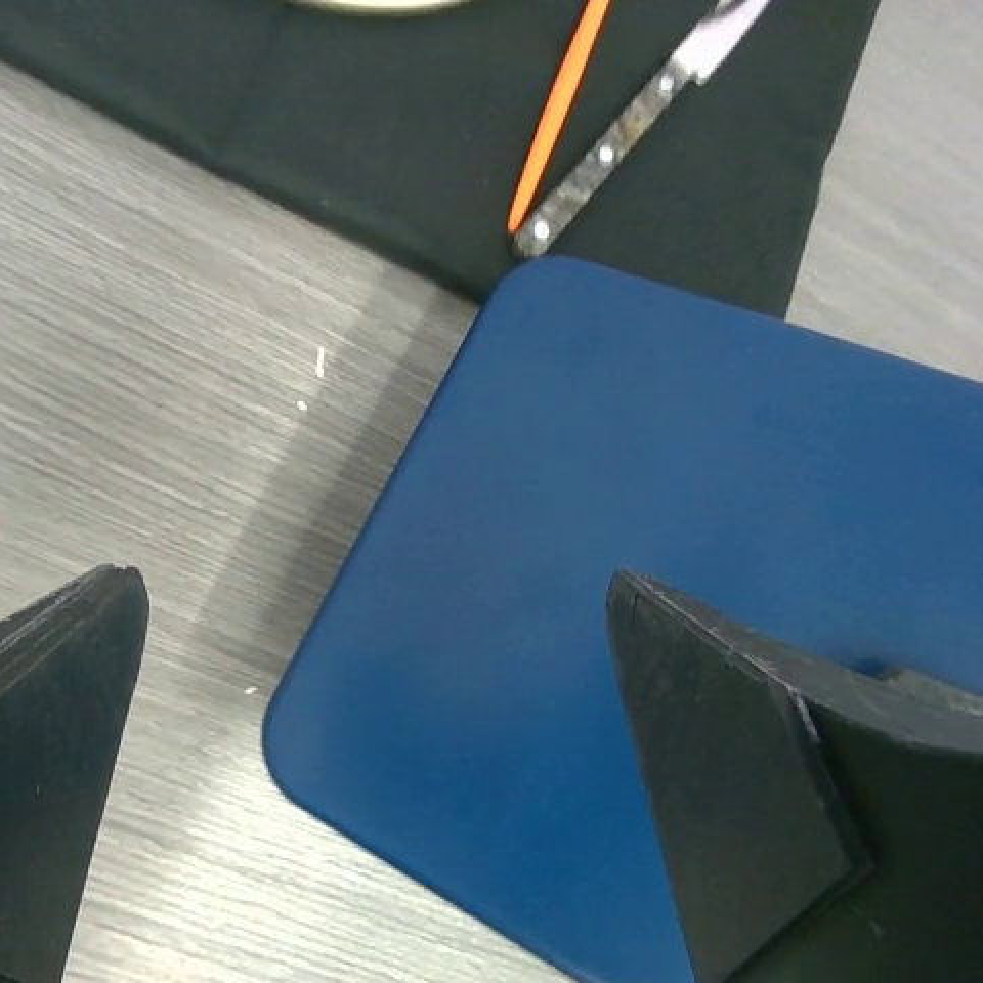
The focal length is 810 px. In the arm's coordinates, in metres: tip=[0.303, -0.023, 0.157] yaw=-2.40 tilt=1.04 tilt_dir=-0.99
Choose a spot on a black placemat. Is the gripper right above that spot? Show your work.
Black placemat: pixel (383, 127)
Going straight down, the gripper lands at: (274, 602)
Gap right in the picture ≈ 0.033 m
Gap up in the picture ≈ 0.173 m
Picture right, in the arm's axes = (cos(yaw), sin(yaw)) = (cos(-2.40), sin(-2.40)) = (-0.737, -0.675)
Picture up, in the arm's axes = (-sin(yaw), cos(yaw)) = (0.675, -0.737)
Move = gap right × picture right + gap up × picture up = 0.033 × (-0.737, -0.675) + 0.173 × (0.675, -0.737) = (0.092, -0.150) m
New position = tip + move = (0.303, -0.023) + (0.092, -0.150) = (0.395, -0.173) m
Length of the move = √(0.092² + (-0.150)²) = 0.176 m
Lined up (within 0.02 m)? 0.176 ≥ 0.02, so no
